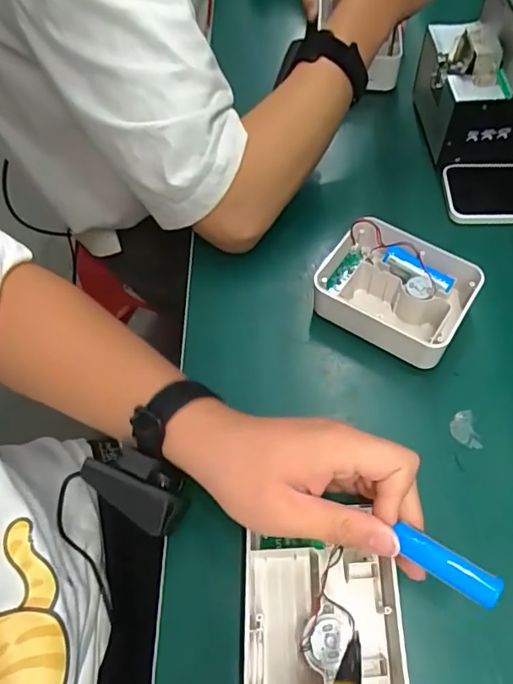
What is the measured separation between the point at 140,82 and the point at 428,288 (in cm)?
26.9

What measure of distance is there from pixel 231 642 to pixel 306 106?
431 millimetres

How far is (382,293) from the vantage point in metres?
0.43

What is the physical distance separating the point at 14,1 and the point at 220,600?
0.48 meters

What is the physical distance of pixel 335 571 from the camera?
32.4 centimetres

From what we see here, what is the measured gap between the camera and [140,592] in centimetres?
46.6

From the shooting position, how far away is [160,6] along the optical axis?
38.9 cm

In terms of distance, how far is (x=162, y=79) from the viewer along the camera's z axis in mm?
388

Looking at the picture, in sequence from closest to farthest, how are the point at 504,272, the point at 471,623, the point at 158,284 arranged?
the point at 471,623 < the point at 504,272 < the point at 158,284

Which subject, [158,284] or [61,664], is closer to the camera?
[61,664]

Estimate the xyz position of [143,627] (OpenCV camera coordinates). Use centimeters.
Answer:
(-10.4, 27.4, 45.6)

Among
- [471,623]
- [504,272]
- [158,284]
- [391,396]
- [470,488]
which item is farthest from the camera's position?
[158,284]

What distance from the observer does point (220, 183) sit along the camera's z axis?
0.42 metres

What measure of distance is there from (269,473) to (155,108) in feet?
0.96

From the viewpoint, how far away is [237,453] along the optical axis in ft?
0.95

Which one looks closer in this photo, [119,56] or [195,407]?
[195,407]

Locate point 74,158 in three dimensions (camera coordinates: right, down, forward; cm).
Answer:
(-19.1, -19.5, 58.9)

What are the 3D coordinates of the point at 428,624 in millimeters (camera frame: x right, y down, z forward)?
(123, 202, 313)

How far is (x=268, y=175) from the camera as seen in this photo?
1.414 ft

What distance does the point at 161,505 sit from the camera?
30.8cm

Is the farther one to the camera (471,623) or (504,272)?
(504,272)

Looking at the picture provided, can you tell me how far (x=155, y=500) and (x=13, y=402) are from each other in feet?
1.03

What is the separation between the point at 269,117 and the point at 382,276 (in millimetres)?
164
